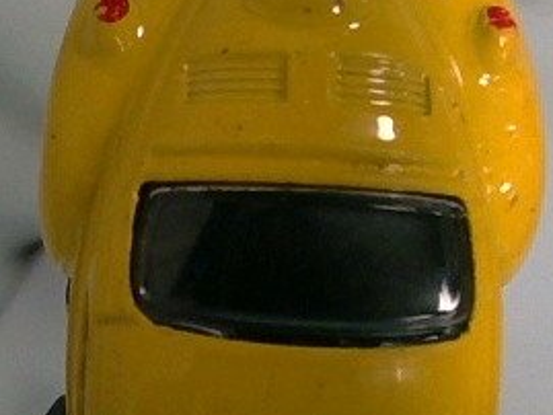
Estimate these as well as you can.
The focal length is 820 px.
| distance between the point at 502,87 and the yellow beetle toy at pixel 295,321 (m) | 0.030 |
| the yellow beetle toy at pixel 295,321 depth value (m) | 0.066 |
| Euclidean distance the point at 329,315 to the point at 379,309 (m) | 0.004 |
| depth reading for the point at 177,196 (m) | 0.067 |
